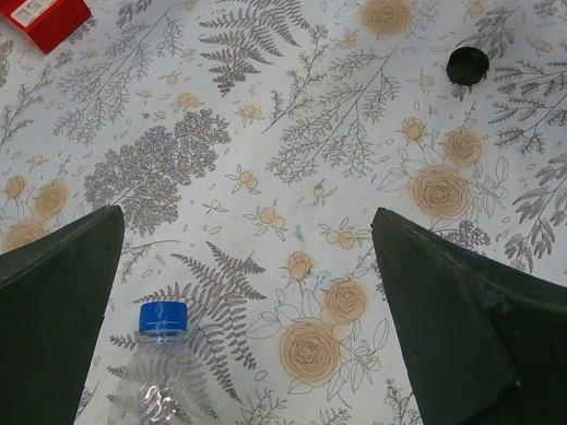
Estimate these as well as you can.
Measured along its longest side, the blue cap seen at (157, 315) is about 3 centimetres.
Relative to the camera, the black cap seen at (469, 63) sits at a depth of 34 centimetres.
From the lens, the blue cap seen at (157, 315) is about 26 centimetres away.
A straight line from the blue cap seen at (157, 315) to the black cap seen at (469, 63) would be 30 centimetres long.
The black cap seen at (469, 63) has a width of 3 centimetres.
